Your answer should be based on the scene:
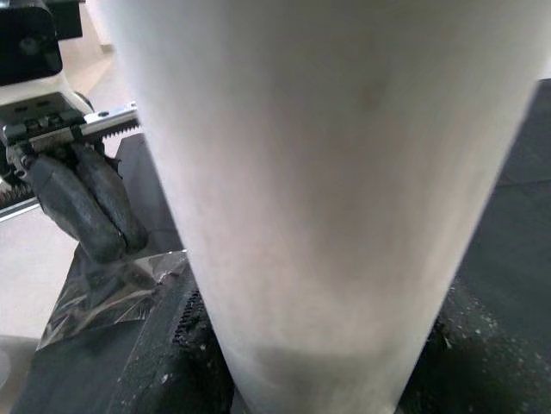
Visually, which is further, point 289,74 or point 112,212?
point 112,212

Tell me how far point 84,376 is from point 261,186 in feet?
0.840

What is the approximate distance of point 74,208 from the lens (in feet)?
0.486

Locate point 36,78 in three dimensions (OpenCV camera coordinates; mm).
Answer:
(-112, -58, 164)

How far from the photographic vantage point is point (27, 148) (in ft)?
0.533

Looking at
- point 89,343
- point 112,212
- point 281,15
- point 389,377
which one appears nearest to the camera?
point 281,15

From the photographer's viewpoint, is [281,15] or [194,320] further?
[194,320]

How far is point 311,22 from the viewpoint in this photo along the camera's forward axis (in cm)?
3.3

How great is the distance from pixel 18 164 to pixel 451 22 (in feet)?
0.628

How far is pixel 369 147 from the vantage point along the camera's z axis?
0.132 ft

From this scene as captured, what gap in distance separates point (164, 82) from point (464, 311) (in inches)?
2.42

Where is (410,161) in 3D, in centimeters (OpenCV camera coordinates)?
(1.6, -0.5, 4.1)

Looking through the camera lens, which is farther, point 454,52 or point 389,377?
point 389,377

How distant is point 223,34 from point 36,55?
17.1cm

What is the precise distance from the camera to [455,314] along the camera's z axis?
62 millimetres

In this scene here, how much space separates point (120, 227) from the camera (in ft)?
0.481

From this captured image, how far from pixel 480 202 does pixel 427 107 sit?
0.021m

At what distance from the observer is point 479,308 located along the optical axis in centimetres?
6.4

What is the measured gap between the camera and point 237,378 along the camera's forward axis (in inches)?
2.56

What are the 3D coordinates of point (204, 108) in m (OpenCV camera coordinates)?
(-0.008, -0.011, 0.040)

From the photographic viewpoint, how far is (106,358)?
0.241 metres

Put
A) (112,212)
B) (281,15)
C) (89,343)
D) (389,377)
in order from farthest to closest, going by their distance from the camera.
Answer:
(89,343) → (112,212) → (389,377) → (281,15)
